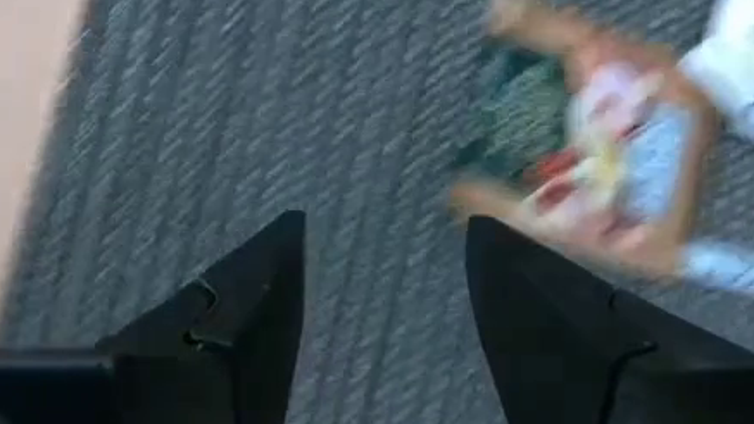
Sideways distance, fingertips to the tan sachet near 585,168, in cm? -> 5.9 cm to the right
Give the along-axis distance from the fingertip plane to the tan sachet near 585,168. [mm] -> 55 mm
